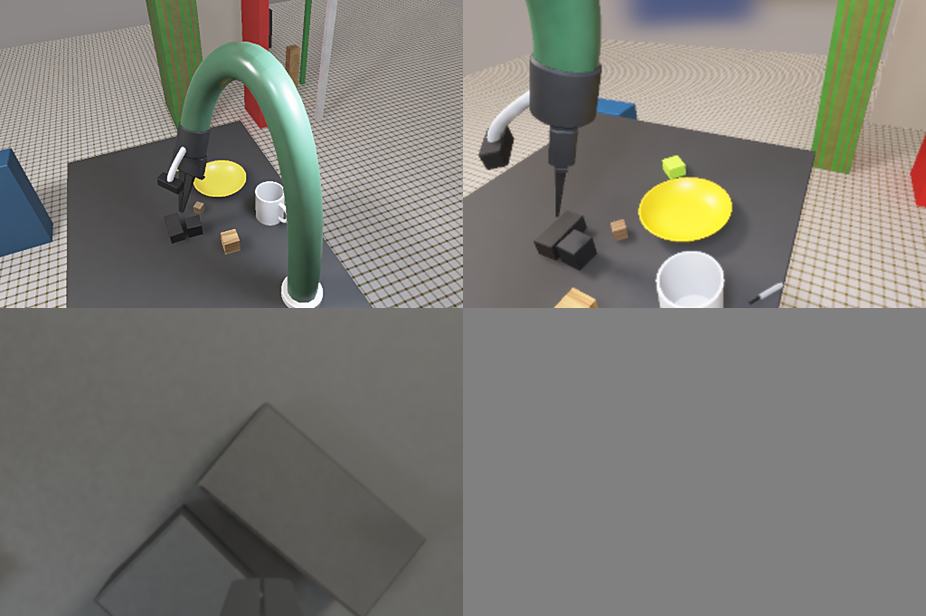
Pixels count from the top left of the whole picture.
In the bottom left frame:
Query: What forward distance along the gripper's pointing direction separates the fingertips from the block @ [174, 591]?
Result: roughly 3.3 cm
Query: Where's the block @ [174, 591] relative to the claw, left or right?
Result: left
